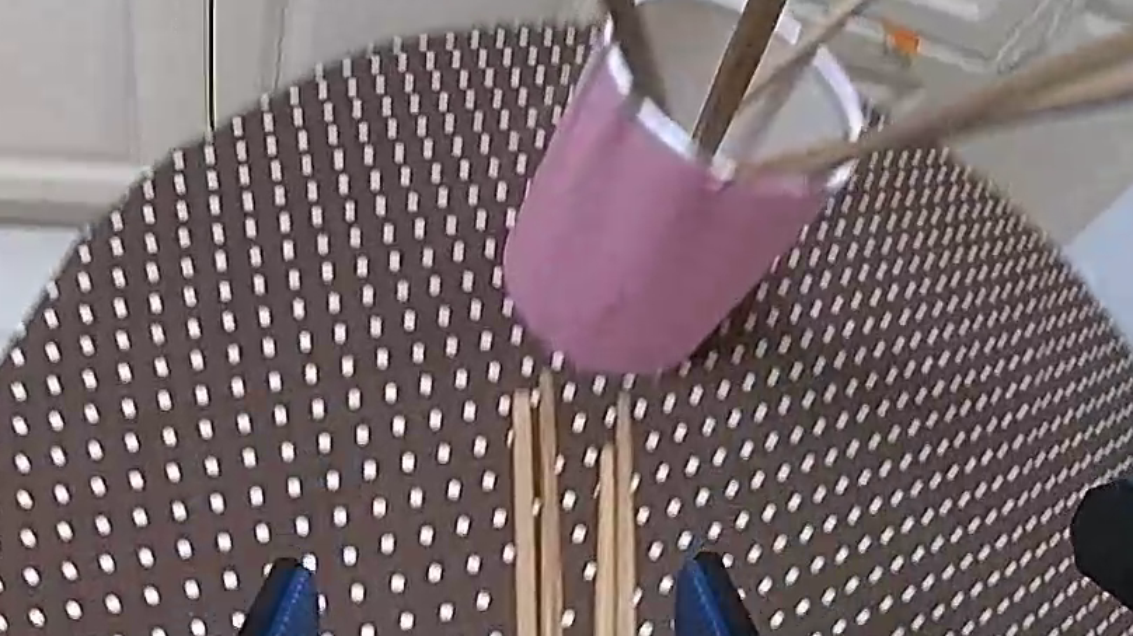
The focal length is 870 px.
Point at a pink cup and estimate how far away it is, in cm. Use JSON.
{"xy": [634, 241], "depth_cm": 23.0}
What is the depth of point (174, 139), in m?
0.866
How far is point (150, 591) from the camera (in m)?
0.221
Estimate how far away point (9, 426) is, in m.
0.229
